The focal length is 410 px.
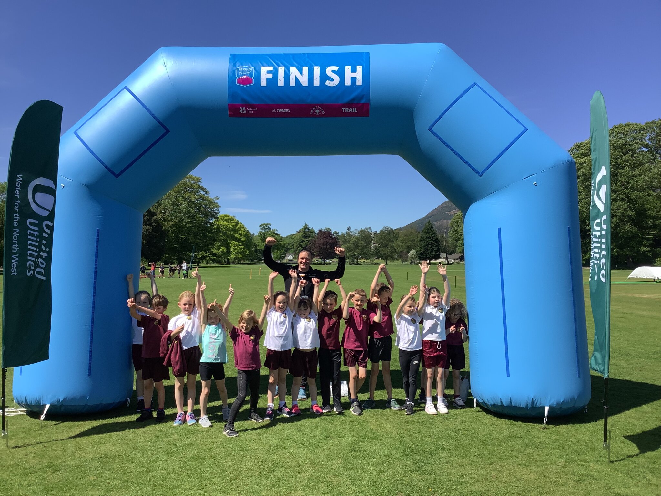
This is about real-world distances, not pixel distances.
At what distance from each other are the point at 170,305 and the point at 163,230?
35.5m

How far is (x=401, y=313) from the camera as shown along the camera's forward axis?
17.8ft

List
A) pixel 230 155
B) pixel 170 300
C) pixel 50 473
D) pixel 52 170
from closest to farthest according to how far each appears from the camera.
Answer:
pixel 50 473 → pixel 52 170 → pixel 230 155 → pixel 170 300

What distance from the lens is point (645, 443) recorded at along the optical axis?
14.0ft

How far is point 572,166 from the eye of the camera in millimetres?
4918

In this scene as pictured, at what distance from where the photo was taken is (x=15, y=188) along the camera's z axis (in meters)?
4.23

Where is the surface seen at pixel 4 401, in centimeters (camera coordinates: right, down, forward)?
(-334, 158, 416)

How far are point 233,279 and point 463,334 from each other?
77.9ft

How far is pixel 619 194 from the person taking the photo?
39.4 m

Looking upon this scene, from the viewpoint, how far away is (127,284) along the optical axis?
516cm

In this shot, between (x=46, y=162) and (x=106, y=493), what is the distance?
3444mm

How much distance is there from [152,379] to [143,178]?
2.53 meters

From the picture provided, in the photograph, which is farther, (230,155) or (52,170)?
(230,155)

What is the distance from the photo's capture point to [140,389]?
16.8ft

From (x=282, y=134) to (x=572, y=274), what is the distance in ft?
13.0

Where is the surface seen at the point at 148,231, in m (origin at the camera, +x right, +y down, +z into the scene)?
(-19.91, -1.78, 44.38)

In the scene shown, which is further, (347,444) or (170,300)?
(170,300)

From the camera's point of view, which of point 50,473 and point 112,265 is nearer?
point 50,473

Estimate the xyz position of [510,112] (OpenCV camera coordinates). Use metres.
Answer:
(2.19, -1.65, 4.93)

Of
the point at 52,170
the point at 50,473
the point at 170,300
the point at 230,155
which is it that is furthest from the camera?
the point at 170,300

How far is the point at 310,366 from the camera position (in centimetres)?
509

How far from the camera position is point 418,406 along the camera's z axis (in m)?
5.36

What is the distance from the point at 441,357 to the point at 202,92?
4.54 m
